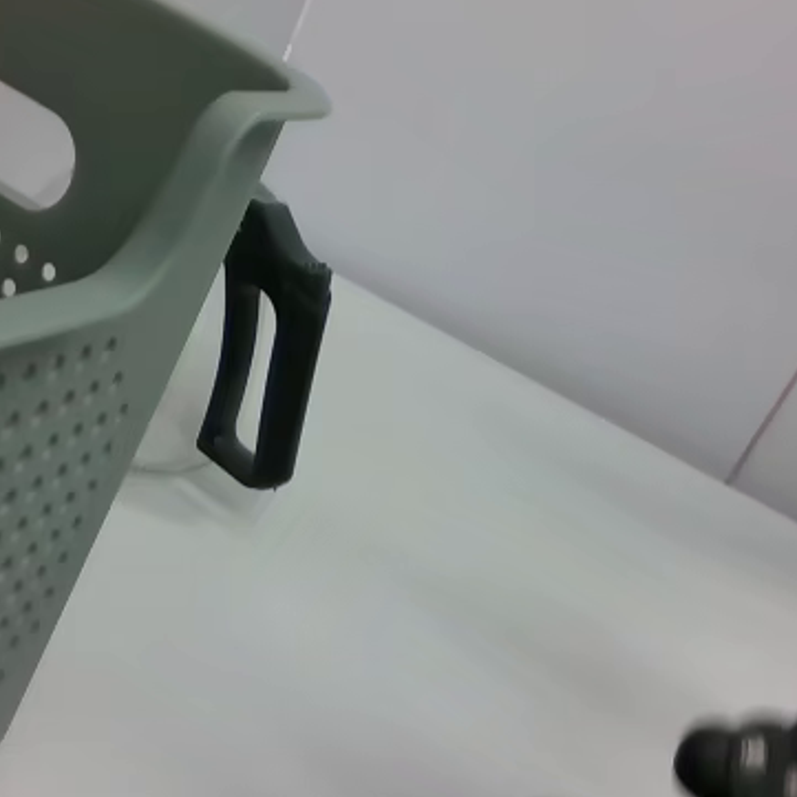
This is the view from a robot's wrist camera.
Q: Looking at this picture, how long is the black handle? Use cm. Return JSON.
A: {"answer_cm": 10.7}
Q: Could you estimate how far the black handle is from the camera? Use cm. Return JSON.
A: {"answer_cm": 49.6}
